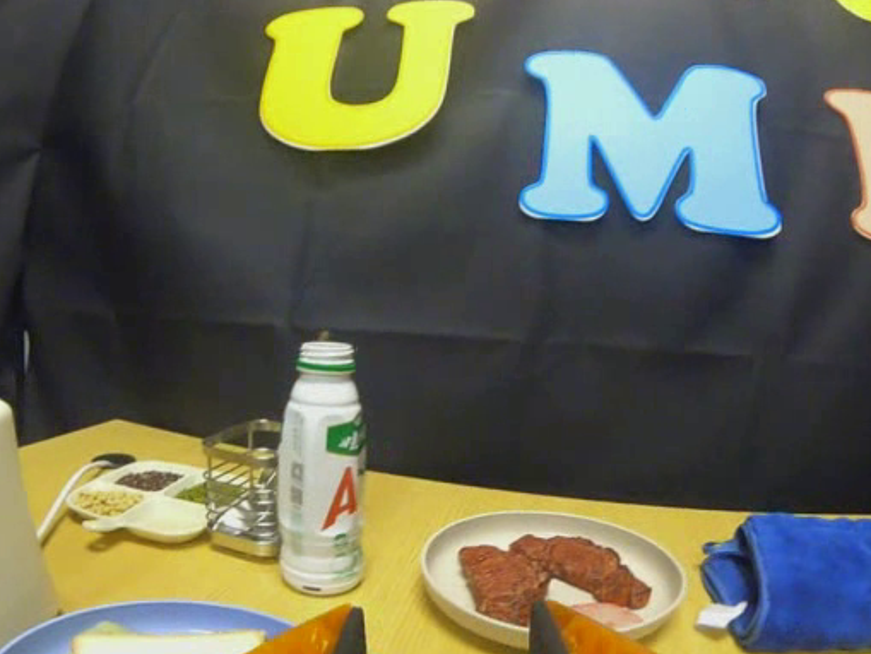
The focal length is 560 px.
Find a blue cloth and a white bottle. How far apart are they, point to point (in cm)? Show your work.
Blue cloth: pixel (837, 579), depth ≈ 32.3 cm
White bottle: pixel (320, 430), depth ≈ 37.1 cm
Gap in the image plane ≈ 39.7 cm
Depth gap = 37.1 − 32.3 = 4.8 cm
Straight-line distance = √(gap in the image plane² + depth gap²) = √(39.7² + 4.8²) = 40.0 cm
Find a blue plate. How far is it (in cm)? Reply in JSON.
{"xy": [38, 648], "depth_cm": 20.8}
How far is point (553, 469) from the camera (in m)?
0.729
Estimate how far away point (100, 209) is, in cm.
72.6
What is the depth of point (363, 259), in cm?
71.4
